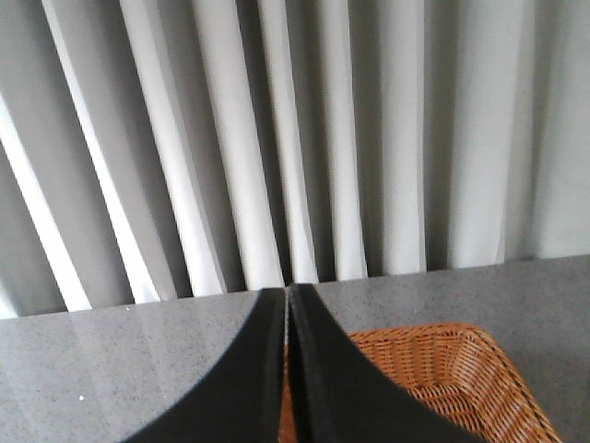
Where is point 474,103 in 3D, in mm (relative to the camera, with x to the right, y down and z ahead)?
(246, -134, 626)

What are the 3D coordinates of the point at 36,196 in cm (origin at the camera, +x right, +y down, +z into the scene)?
(-37.1, -0.7, 65.2)

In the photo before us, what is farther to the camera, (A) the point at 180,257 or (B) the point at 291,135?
(A) the point at 180,257

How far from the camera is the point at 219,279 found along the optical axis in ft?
2.41

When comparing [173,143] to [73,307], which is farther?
[73,307]

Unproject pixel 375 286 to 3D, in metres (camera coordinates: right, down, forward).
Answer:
(0.127, 0.135, 0.716)

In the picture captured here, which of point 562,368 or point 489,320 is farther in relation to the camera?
point 489,320

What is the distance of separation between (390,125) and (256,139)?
19.1cm

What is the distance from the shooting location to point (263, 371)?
2.91 inches

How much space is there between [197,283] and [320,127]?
0.32 metres

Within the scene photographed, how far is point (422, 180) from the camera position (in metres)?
0.68

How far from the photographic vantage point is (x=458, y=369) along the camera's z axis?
506mm

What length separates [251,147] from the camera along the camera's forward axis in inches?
25.49

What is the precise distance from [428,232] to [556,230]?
196 mm

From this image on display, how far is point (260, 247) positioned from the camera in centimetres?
71.5

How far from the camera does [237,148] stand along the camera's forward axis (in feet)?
2.12

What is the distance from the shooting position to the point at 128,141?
646 mm

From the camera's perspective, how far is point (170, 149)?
63.6cm

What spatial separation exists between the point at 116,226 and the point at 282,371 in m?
0.65

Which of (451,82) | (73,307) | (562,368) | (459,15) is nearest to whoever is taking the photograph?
(562,368)

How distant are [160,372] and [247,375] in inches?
23.16

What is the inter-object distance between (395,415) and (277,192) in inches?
25.30

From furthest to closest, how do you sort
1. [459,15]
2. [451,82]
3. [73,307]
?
[73,307], [451,82], [459,15]
